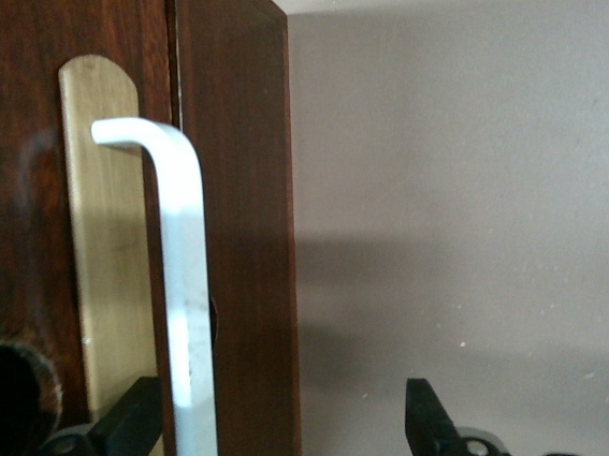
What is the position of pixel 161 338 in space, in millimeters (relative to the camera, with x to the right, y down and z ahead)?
(-55, 43, 159)

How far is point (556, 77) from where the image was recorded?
0.700ft

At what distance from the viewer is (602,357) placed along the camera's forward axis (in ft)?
0.700

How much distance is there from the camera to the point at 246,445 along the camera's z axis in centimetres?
21.9

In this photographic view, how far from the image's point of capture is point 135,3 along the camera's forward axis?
15.3 cm

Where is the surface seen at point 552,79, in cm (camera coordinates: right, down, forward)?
(12.8, -7.6, 21.4)

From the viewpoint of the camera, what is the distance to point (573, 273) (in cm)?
21.6

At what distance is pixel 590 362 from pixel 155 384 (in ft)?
0.714

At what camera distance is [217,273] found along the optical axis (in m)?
0.198

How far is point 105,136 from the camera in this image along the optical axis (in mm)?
131

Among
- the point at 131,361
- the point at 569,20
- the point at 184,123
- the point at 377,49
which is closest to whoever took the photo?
the point at 131,361

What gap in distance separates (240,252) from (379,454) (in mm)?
169

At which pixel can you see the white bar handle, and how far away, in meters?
[187,303], 0.125 meters

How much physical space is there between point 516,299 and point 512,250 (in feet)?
0.091

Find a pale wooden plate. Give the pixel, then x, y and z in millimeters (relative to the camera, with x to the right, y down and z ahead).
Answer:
(101, 248), at (-66, 7, 135)

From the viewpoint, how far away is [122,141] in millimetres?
129

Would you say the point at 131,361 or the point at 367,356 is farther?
the point at 367,356

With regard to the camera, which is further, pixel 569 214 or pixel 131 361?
pixel 569 214

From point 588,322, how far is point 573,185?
0.240ft
